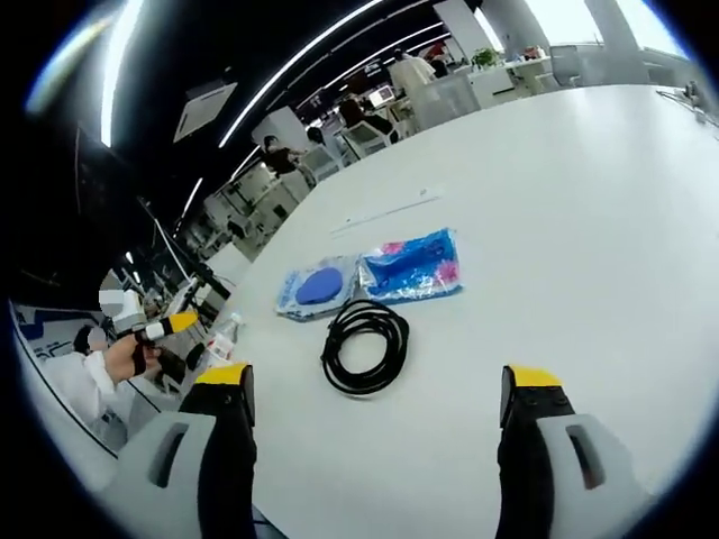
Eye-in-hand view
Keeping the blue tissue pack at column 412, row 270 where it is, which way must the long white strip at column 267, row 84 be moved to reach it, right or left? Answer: right
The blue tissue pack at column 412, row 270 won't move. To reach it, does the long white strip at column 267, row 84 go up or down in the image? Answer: down
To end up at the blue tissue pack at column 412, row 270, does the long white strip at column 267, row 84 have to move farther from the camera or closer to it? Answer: closer
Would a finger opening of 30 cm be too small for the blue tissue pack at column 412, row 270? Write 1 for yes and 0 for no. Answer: 0
